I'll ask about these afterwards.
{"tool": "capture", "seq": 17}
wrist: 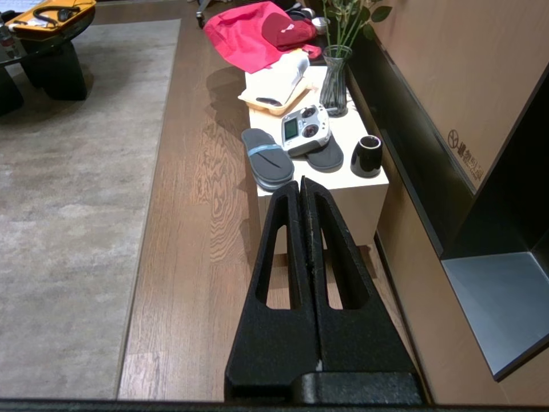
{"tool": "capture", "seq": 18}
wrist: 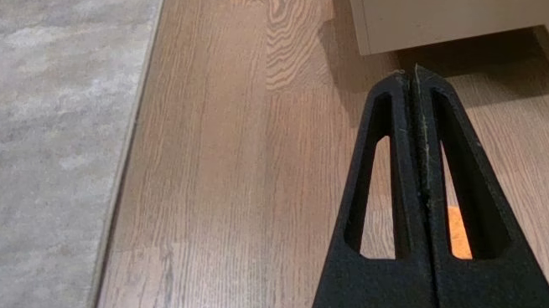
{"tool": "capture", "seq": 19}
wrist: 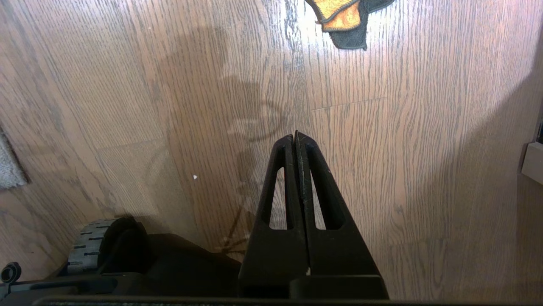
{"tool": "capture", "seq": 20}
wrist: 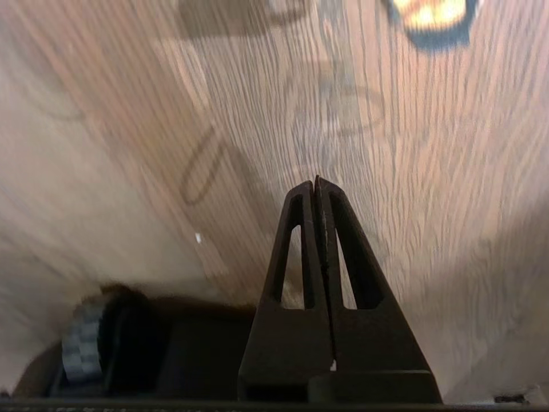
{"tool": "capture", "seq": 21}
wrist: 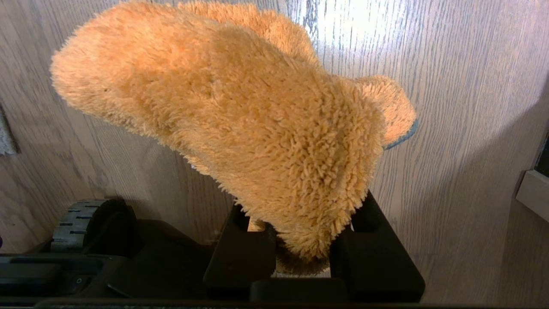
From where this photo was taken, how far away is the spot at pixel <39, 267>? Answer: Approximately 35 cm
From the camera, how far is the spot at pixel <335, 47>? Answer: Approximately 41 cm
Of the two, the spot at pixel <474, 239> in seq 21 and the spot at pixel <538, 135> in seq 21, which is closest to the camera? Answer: The spot at pixel <538, 135> in seq 21
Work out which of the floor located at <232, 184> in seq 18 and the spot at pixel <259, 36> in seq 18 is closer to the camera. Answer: The floor located at <232, 184> in seq 18
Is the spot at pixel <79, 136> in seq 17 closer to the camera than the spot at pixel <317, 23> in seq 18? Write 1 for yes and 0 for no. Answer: 0
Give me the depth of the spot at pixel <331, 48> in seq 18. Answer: Approximately 115 cm
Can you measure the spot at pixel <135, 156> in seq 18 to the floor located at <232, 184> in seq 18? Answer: Approximately 22 cm
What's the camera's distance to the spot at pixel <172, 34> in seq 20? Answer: Approximately 29 cm
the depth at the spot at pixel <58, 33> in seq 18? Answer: Approximately 139 cm
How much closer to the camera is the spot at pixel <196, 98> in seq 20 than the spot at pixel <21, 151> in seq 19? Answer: 15 cm
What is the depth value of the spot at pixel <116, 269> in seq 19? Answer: Approximately 43 cm
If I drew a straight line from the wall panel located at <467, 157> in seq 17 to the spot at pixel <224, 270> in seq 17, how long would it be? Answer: Approximately 87 cm
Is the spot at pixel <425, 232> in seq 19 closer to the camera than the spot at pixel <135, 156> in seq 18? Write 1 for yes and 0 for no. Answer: 1
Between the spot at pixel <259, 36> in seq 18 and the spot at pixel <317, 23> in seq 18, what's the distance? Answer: Approximately 14 cm
